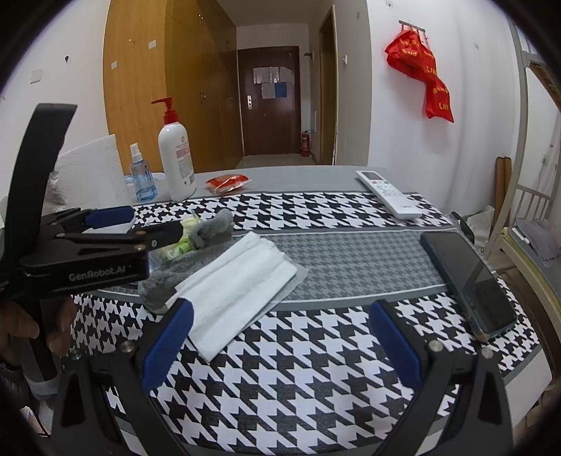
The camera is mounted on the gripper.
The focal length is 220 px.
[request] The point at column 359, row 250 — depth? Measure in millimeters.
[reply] Roughly 233 mm
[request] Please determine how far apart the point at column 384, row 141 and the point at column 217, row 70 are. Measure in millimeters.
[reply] Roughly 2084 mm
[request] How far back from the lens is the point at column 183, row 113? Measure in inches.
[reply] Roughly 51.5 in
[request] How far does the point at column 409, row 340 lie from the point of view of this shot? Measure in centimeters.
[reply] Roughly 6.9 cm
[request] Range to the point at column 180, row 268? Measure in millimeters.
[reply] Roughly 185 mm
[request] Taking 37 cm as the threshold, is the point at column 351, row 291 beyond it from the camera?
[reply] Nope
